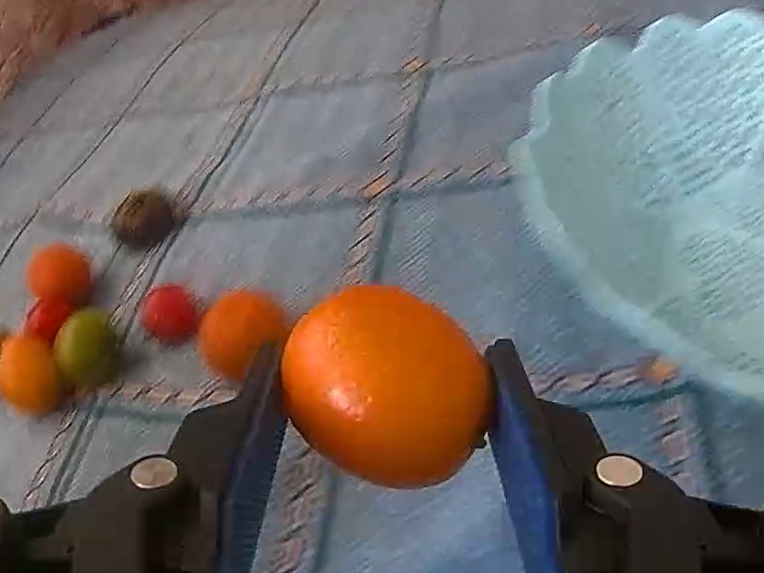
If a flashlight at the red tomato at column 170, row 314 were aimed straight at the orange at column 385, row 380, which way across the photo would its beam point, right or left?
right
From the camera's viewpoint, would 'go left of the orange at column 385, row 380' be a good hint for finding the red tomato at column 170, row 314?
yes
